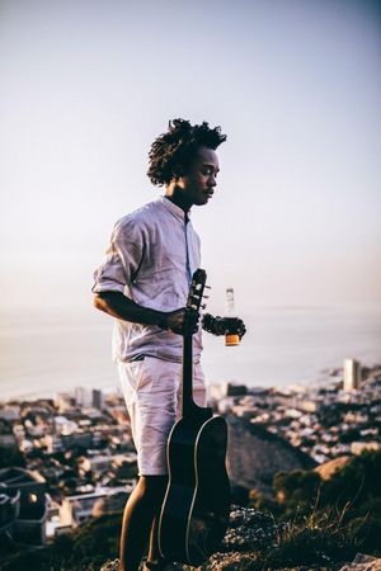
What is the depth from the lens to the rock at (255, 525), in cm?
364.1
